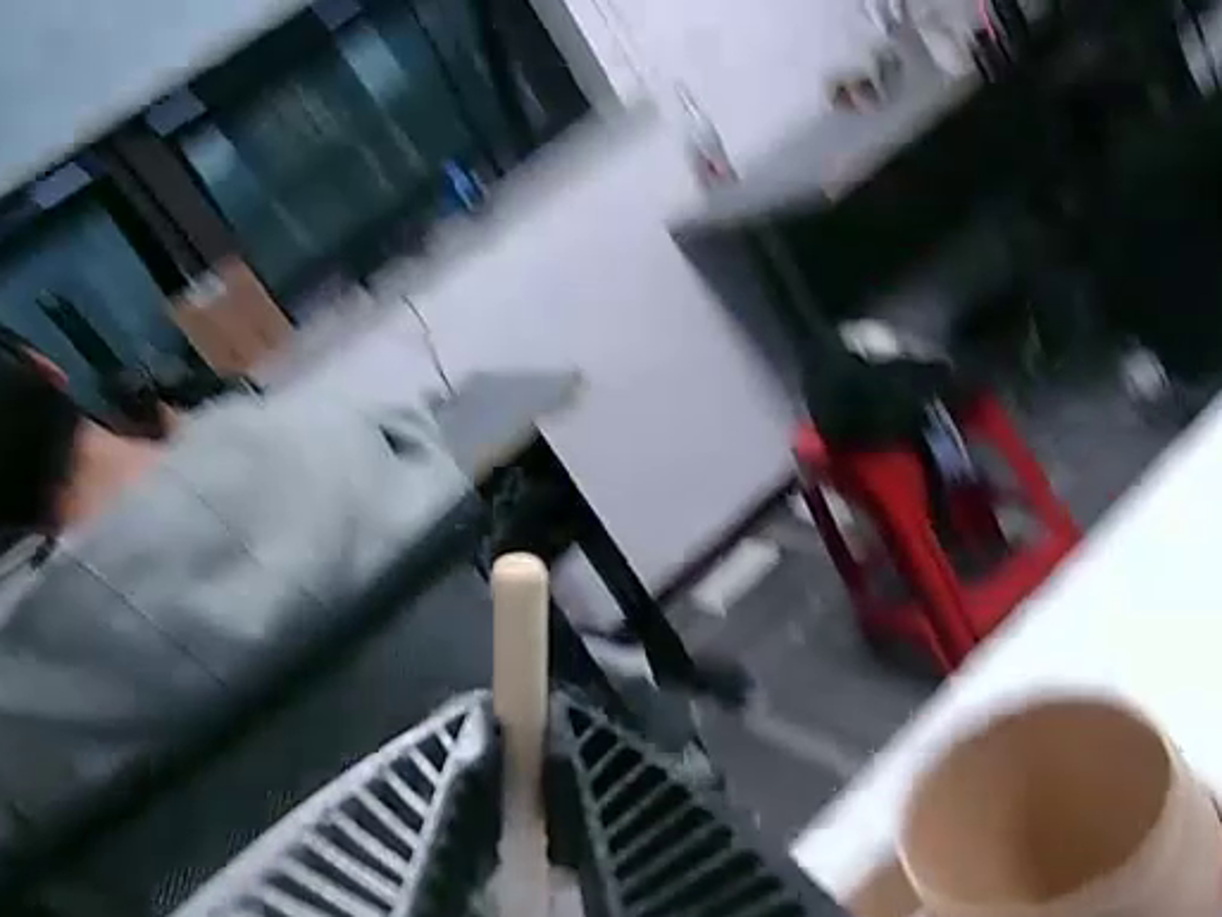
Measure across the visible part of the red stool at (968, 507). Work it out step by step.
Physical size ≈ 39.5 cm
Opposite edges: (836, 566), (1043, 474)
Size in the image = sqrt((1043 - 836)^2 + (566 - 474)^2) = 227 px
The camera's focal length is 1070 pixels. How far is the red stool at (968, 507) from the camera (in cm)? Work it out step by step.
Depth = focal length * physical size / size in the image = 1070 * 39.5 / 227 = 186.2 cm
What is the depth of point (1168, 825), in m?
0.249
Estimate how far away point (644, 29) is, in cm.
236.7
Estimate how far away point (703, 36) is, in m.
2.417
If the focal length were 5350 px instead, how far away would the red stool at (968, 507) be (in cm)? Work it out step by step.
Depth = focal length * physical size / size in the image = 5350 * 39.5 / 227 = 930.9 cm
